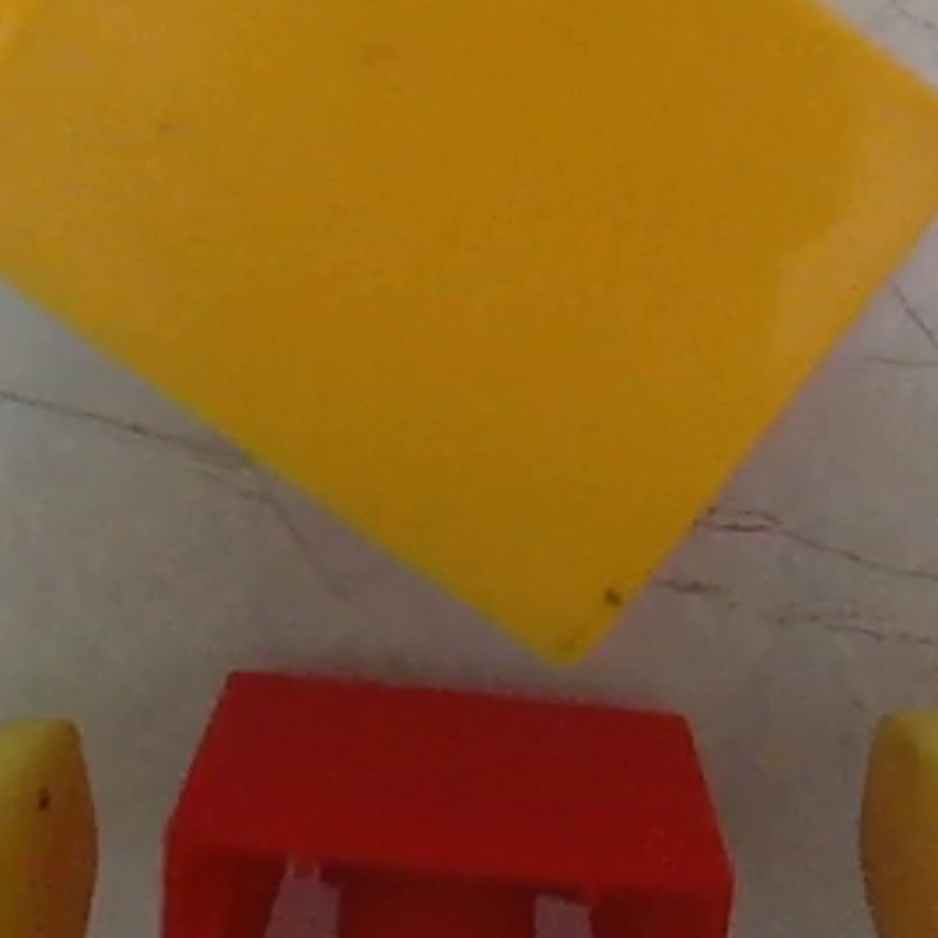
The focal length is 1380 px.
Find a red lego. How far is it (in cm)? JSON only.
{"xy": [456, 817], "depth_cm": 8.1}
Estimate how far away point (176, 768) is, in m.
0.10
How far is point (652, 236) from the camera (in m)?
0.06
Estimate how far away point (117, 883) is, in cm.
10.2
